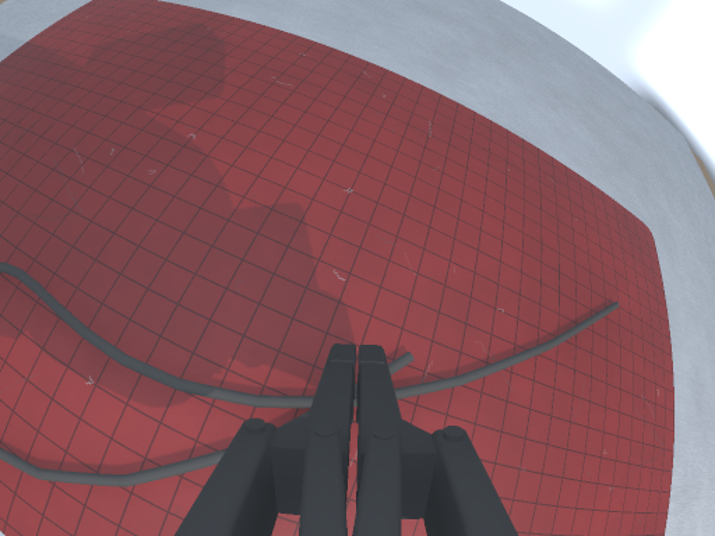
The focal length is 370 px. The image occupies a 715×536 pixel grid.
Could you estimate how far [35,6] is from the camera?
0.203 meters

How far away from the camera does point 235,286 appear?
0.479 feet

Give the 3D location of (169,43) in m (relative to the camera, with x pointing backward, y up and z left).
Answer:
(-0.208, 0.161, 0.135)

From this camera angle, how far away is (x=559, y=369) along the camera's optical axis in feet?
0.564

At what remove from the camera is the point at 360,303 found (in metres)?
0.158

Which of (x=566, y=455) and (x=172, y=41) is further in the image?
(x=172, y=41)

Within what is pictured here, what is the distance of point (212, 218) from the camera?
0.157 metres

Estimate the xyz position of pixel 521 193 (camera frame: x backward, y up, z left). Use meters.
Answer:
(-0.228, 0.050, -0.110)

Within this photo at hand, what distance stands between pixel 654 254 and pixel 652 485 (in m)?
0.199

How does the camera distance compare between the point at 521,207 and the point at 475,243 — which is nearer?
the point at 475,243

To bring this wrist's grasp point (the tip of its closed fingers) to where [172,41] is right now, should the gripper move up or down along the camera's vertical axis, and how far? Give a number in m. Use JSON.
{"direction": "up", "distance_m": 0.203}

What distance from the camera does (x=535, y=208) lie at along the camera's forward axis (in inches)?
8.87

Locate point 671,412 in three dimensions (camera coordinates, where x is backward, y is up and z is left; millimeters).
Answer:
(-183, -103, -223)

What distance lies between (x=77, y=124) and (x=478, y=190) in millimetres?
243

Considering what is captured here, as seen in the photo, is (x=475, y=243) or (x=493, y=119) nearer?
(x=475, y=243)

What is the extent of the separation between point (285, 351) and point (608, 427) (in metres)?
0.182

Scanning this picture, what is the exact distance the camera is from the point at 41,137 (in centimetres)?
14.8

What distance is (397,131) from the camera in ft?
0.719

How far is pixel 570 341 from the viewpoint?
183 mm

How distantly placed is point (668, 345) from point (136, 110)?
39.8 cm

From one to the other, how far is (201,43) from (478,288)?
0.245 m

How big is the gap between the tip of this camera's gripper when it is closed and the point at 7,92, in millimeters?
289

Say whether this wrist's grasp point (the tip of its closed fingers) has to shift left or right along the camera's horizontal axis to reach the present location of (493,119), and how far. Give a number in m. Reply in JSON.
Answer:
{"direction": "right", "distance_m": 0.109}

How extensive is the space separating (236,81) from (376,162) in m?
0.104

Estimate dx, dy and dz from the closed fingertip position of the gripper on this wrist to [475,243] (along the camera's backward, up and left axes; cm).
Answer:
(-6.5, 5.2, -6.4)
